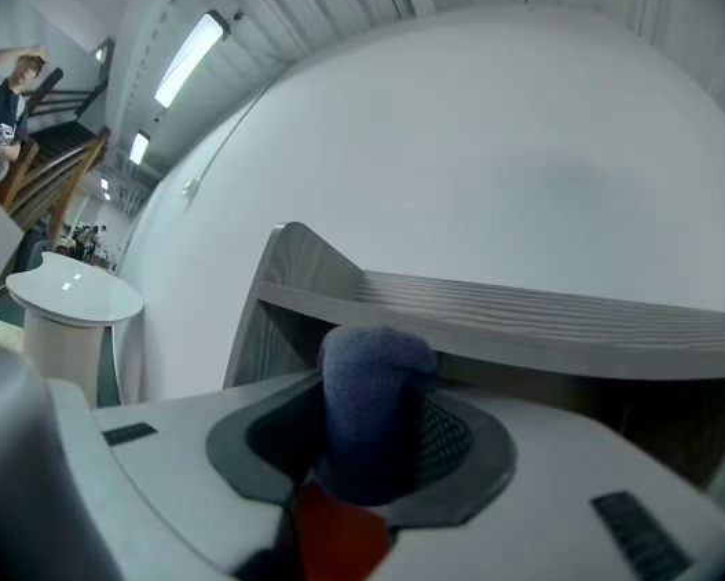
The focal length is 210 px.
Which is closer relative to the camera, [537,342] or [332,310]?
[537,342]

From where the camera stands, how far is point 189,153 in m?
1.67

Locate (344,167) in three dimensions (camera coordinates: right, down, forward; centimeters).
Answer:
(-3.4, -22.3, 33.9)

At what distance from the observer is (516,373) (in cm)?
15.9

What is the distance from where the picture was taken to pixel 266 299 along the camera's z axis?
0.413 ft

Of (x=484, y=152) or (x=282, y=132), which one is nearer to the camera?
(x=484, y=152)

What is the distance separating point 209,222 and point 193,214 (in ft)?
0.89

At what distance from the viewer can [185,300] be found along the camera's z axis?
49.5 cm

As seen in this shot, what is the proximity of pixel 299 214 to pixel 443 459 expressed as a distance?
0.39 metres

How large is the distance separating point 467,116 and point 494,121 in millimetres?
49

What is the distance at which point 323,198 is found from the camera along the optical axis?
13.29 inches

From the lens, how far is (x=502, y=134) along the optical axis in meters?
0.22

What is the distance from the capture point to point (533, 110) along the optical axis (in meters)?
0.20

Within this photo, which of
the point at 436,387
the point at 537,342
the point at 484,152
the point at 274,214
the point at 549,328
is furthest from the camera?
the point at 274,214

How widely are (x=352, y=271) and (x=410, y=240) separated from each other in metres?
0.08

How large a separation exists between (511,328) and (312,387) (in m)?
0.17

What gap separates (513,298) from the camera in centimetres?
16.8

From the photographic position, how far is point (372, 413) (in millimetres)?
89

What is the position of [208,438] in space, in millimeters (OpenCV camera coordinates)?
(-42, 41, 44)

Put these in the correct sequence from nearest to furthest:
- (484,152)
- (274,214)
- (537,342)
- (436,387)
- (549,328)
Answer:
(537,342) < (436,387) < (549,328) < (484,152) < (274,214)

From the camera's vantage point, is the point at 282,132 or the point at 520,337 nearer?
the point at 520,337

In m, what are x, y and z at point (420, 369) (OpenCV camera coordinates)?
(0.027, 0.037, 0.093)
